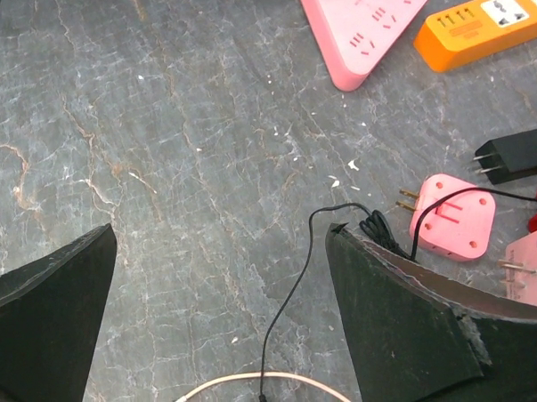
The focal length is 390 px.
Query: Which sideways error, right or left from the camera's view, does the gripper have when the plug at 521,155 is the reference?
Result: Left
Query: If I tell you to grab whichever is farther right in the image, which do you take, the plug at 521,155 or the pink adapter at 361,6?
Result: The plug
Query: If the robot's leftward approach in the camera view was meant to end in line with the pink adapter at 361,6, which error did it make, stopped short or overshot?
Result: Overshot
